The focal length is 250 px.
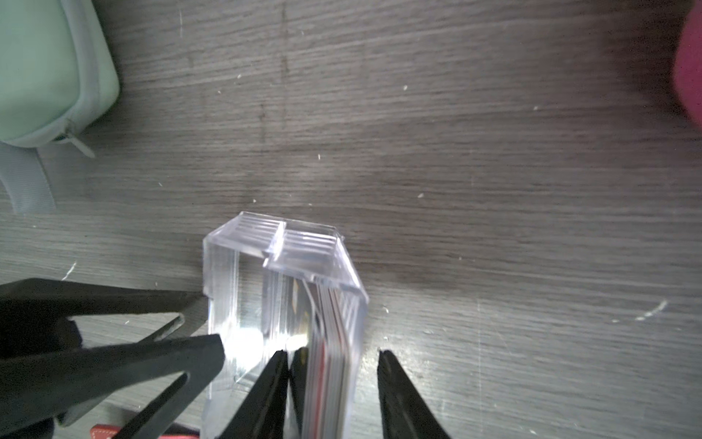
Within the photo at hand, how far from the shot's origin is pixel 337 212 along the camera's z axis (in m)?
0.127

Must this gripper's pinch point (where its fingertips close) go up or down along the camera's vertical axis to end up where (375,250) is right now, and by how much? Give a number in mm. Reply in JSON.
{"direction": "up", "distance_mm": 37}

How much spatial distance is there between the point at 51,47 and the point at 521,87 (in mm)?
226

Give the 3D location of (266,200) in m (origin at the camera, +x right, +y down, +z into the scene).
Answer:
(-0.039, -0.011, 0.137)

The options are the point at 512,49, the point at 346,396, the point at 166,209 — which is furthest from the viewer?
the point at 166,209

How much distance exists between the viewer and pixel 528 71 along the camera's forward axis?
10.0cm

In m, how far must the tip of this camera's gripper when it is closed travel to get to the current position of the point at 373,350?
0.046

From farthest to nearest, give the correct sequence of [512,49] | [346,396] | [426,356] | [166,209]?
[166,209] > [426,356] > [512,49] > [346,396]

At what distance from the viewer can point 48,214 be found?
0.182 meters

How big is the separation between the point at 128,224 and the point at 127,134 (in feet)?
0.179

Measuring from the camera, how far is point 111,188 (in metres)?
0.164

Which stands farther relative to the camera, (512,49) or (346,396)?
(512,49)

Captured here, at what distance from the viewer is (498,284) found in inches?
4.44

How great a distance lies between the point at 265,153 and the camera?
13.3 cm

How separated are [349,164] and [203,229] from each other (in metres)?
0.097

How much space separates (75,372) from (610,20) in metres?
0.213

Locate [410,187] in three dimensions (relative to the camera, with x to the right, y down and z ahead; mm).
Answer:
(35, -15, 117)

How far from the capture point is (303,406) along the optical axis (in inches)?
2.79

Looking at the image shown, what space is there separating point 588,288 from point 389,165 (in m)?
0.098

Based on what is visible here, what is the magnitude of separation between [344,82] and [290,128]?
0.035 metres

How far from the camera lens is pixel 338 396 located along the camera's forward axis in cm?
6.8

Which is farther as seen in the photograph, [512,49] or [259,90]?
[259,90]

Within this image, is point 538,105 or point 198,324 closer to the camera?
point 538,105

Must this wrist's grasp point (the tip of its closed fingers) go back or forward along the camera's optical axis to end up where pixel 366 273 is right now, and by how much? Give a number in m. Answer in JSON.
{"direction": "forward", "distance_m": 0.033}

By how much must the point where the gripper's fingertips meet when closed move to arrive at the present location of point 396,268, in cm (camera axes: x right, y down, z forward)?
(3.1, -2.9, 2.9)

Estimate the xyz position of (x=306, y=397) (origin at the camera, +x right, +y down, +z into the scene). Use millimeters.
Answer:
(-9, 47, 70)

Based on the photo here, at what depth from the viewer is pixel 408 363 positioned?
128 millimetres
